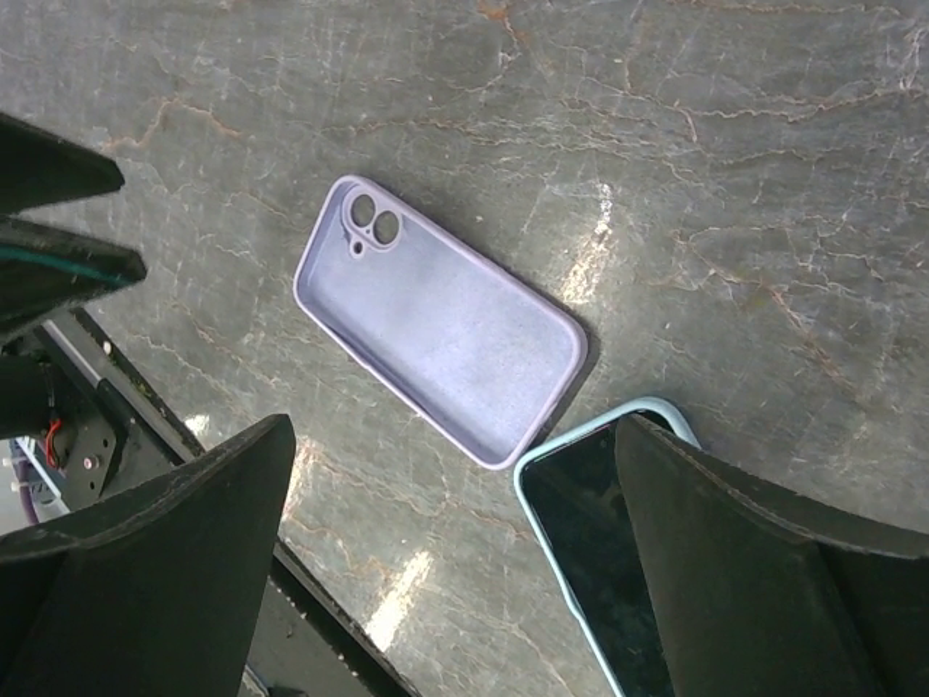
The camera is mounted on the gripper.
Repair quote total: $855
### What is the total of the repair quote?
$855

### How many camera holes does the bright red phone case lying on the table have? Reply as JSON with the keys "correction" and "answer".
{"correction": "The empty phone case is light purple, not bright red.", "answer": "It has two large round holes and one smaller hole."}

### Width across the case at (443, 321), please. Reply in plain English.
3.1 in, roughly.

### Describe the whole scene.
A gripper's camera looks down at a grey surface with pale and rusty veins and a few bright reflections. An empty light purple phone case lies near the middle, touching a phone in a pale blue case that is partly hidden by a gripper finger. Dark gripper parts come in from the left and bottom, and some black equipment with wires is visible past the surface's edge at the lower left.

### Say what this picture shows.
An empty lavender phone case lies on a grey, veined surface beside a dark-screened phone in a light blue case, with dark gripper fingers around the edges.

